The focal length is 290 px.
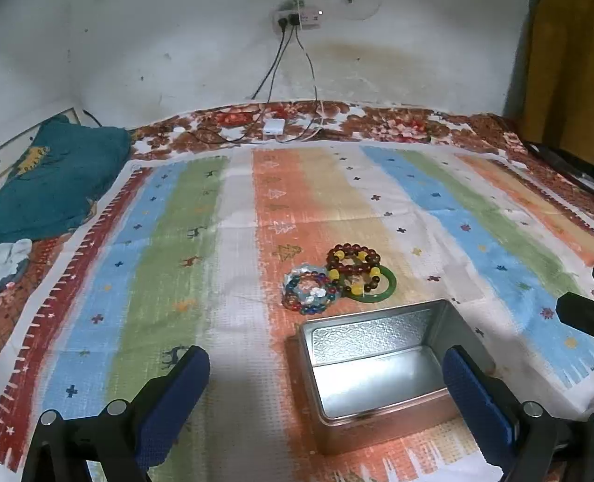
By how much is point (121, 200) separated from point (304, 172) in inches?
17.65

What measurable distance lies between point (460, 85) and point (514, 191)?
29.13 inches

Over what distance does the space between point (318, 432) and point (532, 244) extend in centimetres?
53.9

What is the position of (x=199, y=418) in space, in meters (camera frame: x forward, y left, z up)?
(0.208, 0.091, -0.153)

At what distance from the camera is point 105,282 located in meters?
0.364

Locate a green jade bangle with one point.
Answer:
(379, 286)

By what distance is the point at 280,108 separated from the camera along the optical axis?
3.465 feet

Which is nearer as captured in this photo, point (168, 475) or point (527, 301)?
point (168, 475)

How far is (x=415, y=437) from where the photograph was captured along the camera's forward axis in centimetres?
18.5

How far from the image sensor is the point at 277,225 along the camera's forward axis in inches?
18.82

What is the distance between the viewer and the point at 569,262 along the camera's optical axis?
378 millimetres

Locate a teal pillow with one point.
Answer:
(46, 181)

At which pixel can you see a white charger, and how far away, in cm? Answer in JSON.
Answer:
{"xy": [274, 126], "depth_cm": 96.6}

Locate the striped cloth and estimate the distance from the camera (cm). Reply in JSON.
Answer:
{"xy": [181, 251], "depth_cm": 42.0}

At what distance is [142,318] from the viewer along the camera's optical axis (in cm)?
30.9

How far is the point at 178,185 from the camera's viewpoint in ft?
2.084

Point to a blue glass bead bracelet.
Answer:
(309, 288)

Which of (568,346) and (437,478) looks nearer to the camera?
(437,478)

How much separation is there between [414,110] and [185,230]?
3.589ft

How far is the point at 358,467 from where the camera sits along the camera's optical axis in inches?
6.67

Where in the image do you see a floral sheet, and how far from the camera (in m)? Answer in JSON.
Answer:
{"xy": [414, 125], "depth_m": 1.008}

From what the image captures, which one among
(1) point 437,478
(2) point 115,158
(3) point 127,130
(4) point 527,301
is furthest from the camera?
(3) point 127,130

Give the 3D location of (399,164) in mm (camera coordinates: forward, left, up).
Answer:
(736, -276, 217)
